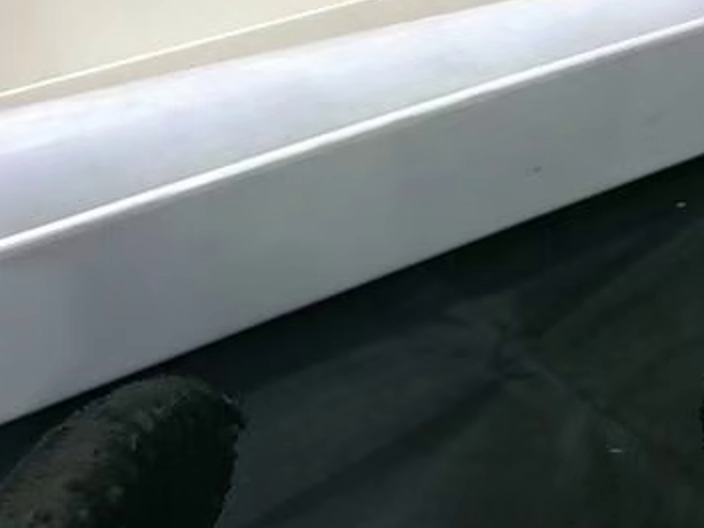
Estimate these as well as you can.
- pixel 387,509 distance from lens: 13 centimetres
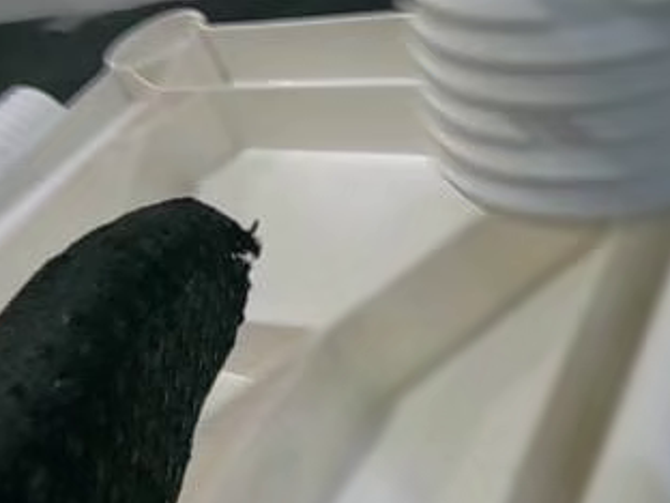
- pixel 245,465 distance from lens: 21 centimetres
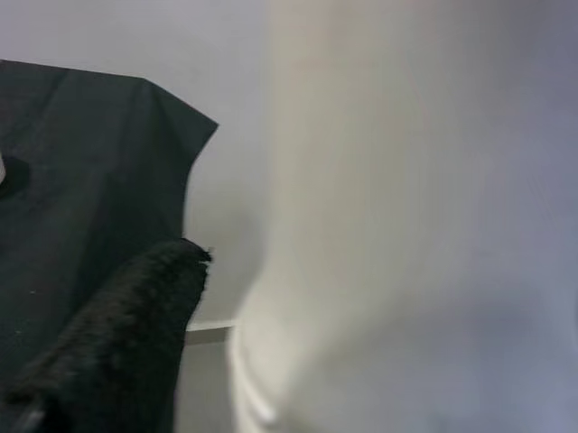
- pixel 112,334 distance from lens: 6 centimetres
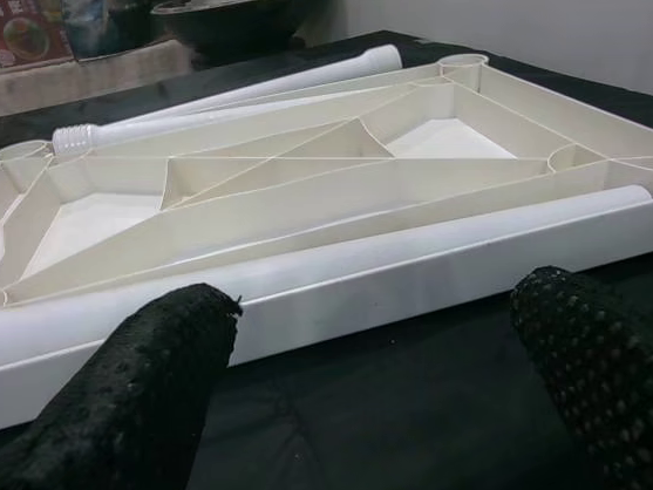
- pixel 22,379 distance from lens: 18 centimetres
